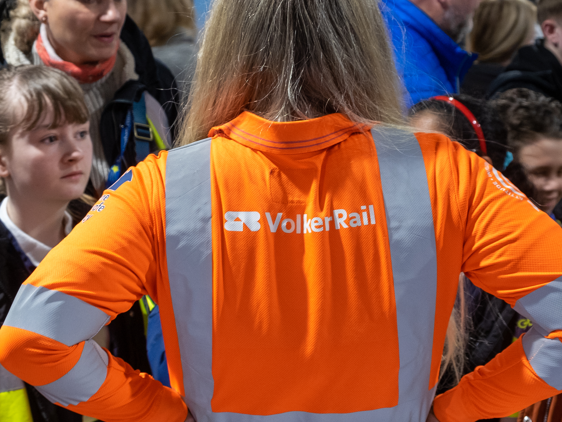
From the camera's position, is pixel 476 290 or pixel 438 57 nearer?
pixel 476 290

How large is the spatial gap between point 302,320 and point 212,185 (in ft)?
0.67

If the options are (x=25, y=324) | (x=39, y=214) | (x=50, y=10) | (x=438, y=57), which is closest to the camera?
(x=25, y=324)

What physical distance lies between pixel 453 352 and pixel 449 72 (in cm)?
170

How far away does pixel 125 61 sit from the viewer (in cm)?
253

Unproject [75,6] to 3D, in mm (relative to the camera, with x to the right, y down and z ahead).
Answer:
(-520, -514, 2359)

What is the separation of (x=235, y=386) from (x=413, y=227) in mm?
303

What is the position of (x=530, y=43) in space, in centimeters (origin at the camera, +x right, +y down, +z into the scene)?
(106, -71, 397)

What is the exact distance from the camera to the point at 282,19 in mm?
1208

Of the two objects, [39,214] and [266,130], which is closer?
[266,130]

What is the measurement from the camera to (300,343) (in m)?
1.15

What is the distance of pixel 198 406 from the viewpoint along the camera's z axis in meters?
1.21

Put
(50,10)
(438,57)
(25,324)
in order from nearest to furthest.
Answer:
1. (25,324)
2. (50,10)
3. (438,57)

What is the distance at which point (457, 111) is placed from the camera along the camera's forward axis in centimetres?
218

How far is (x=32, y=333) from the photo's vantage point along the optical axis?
1.10 meters

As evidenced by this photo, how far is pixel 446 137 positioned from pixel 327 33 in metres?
0.21

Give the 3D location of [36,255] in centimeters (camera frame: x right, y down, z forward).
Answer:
(-49, 9, 185)

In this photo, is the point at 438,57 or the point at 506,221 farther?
the point at 438,57

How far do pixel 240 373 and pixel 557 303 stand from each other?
0.40 meters

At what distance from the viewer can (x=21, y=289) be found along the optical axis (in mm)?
1129

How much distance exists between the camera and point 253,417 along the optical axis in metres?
1.18

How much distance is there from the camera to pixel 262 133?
118 cm

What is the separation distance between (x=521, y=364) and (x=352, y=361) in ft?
0.79
